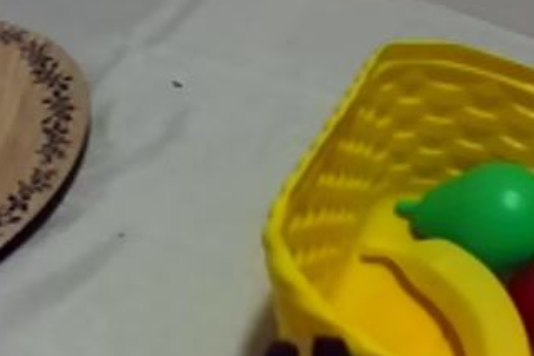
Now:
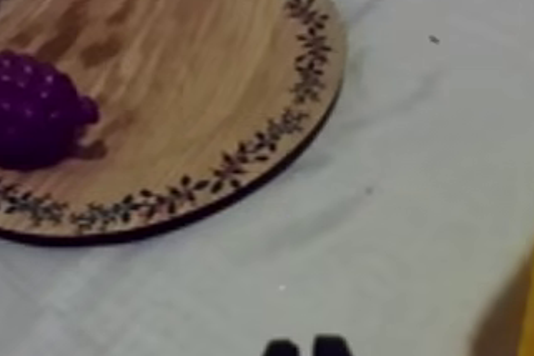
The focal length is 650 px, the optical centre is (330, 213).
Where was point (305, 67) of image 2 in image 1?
[51, 128]
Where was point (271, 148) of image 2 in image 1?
[23, 209]
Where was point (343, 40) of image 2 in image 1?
[87, 98]
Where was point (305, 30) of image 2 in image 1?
[50, 93]
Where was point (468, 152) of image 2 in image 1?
[216, 184]
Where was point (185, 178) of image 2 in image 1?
out of view
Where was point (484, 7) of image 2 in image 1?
[225, 47]
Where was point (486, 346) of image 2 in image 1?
out of view
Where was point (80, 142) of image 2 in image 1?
out of view
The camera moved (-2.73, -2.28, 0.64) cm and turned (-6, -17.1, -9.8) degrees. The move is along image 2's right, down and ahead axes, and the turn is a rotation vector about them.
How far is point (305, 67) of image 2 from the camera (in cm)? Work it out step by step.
In image 1: (51, 128)
Lens distortion: too large to triangulate
Estimated depth ≈ 39.1 cm
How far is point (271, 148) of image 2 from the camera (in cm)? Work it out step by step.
In image 1: (23, 209)
Lens distortion: too large to triangulate
Estimated depth ≈ 34.9 cm
